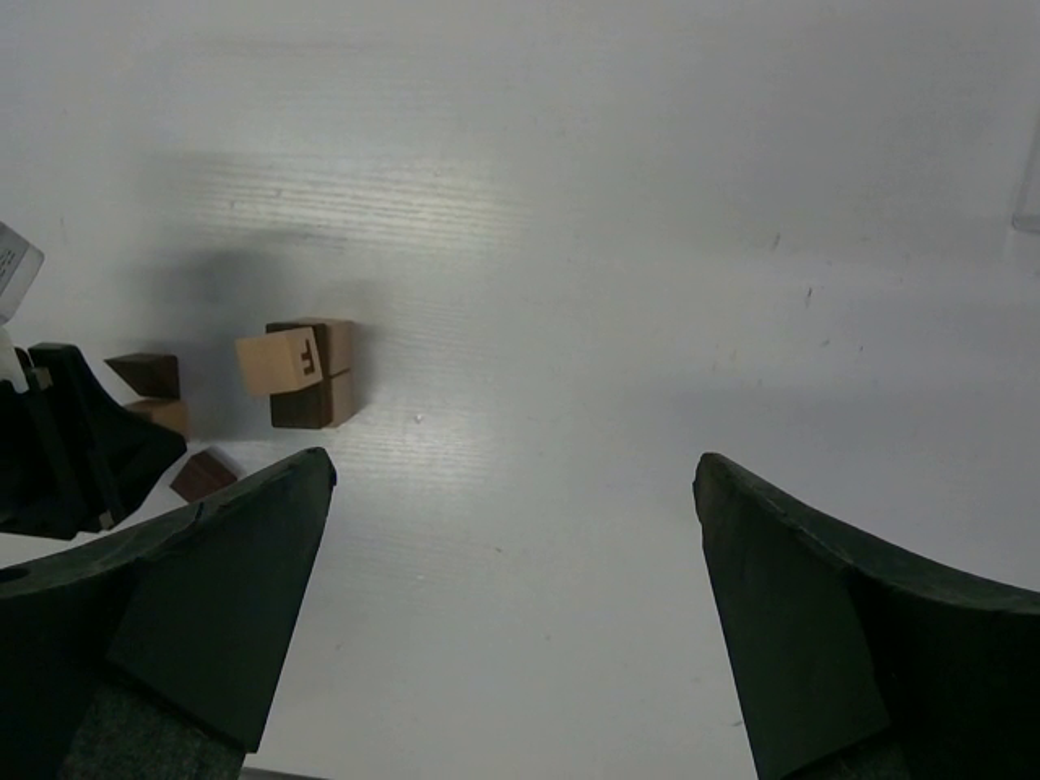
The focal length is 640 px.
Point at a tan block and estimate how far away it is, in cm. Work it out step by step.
Pixel: (277, 361)
Opposite edges: (241, 369), (318, 355)
Span in pixels = sqrt((318 - 241)**2 + (369 - 355)**2) = 78 px
Physical span ~ 3.9 cm
Distance from the camera = focal length * physical span / span in pixels = 640 * 3.9 / 78 = 32.0 cm
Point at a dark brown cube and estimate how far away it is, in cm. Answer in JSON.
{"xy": [153, 374], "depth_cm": 39.4}
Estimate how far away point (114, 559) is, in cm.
8.2
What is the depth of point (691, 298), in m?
0.37
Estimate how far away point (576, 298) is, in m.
0.37
